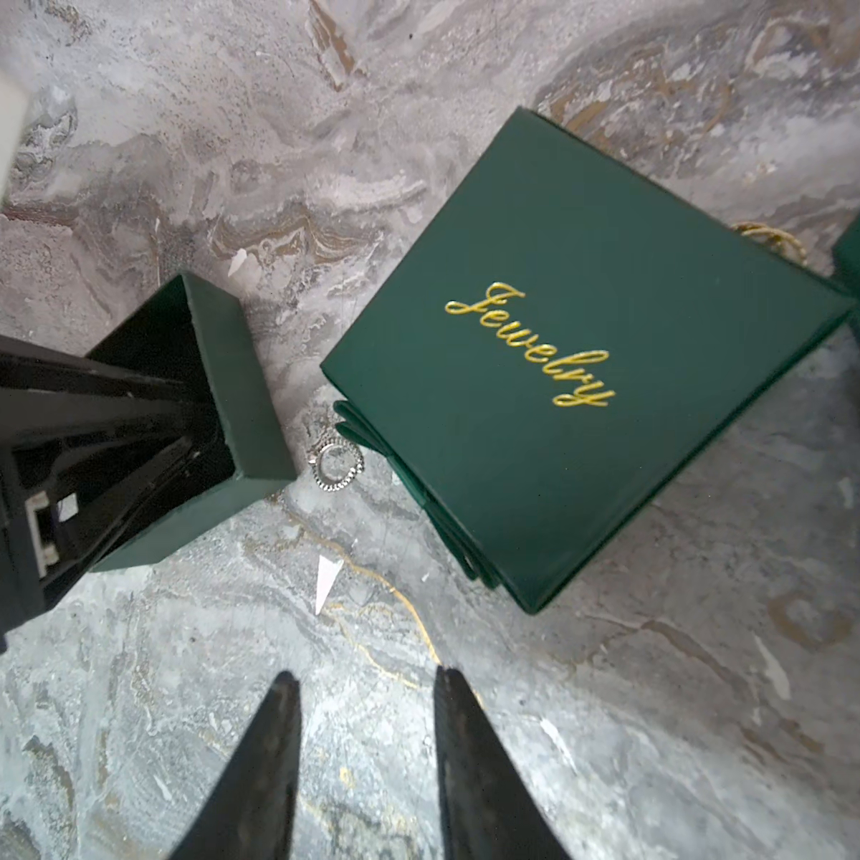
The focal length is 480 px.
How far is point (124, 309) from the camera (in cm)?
24.6
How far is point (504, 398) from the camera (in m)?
0.117
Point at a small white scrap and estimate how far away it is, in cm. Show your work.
Position in the image: (330, 568)
Opposite edges: (315, 613), (330, 561)
Size in the image = sqrt((330 - 315)^2 + (613 - 561)^2) = 54 px
Physical size: about 1.8 cm
Depth = focal length * physical size / size in the image = 480 * 1.8 / 54 = 16.0 cm
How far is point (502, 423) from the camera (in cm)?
11.6
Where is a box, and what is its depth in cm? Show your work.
Position in the image: (579, 324)
Opposite edges: (413, 248), (689, 459)
Size in the image = sqrt((689 - 413)^2 + (459 - 248)^2) = 347 px
Physical size: about 8.2 cm
Depth = focal length * physical size / size in the image = 480 * 8.2 / 347 = 11.3 cm
